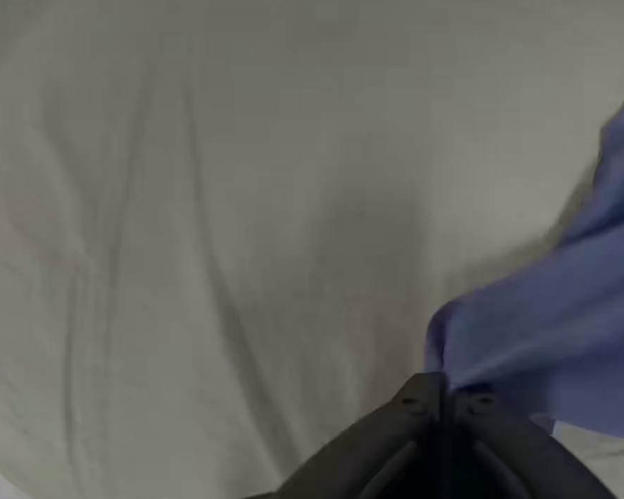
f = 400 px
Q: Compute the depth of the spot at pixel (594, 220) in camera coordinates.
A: 145mm
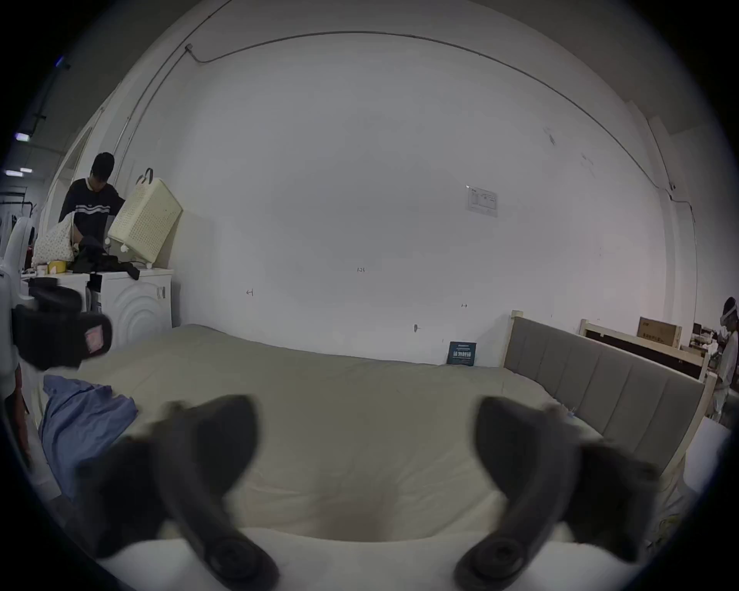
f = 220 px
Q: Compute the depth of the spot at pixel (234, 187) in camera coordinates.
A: 1109mm
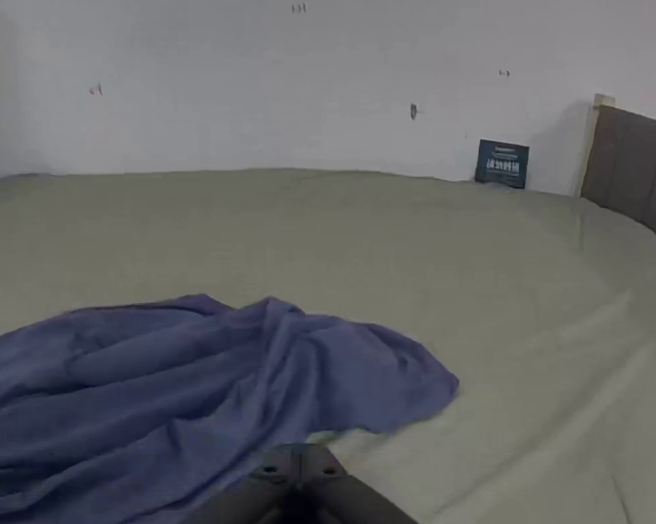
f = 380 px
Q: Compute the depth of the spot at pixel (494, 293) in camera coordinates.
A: 502mm
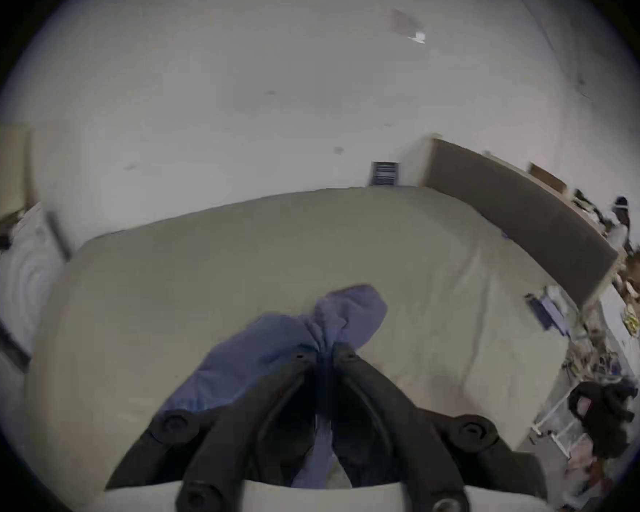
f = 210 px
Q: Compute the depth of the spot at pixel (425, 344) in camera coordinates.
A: 351mm
